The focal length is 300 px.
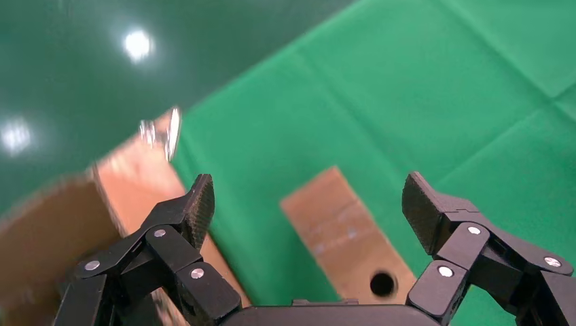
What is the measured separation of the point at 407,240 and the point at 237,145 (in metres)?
0.29

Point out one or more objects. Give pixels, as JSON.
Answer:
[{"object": "carton", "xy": [48, 238]}, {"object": "cardboard box", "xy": [343, 238]}]

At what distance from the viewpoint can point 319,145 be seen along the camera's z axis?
0.45 meters

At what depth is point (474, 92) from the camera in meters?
0.45

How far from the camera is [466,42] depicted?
1.541ft

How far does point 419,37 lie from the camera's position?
0.48 meters

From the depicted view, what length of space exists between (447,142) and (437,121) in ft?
0.12

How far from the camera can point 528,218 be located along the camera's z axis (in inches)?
16.27

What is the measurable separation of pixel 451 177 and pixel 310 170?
0.681ft

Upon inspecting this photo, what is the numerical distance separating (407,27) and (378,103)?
142mm

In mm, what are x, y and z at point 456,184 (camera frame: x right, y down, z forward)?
(245, 26, 430)

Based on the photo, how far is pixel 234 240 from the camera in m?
0.43

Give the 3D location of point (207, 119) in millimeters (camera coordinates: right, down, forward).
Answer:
(-129, -74, 470)

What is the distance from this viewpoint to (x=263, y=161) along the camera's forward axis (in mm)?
453

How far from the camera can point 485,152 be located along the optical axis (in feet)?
1.43
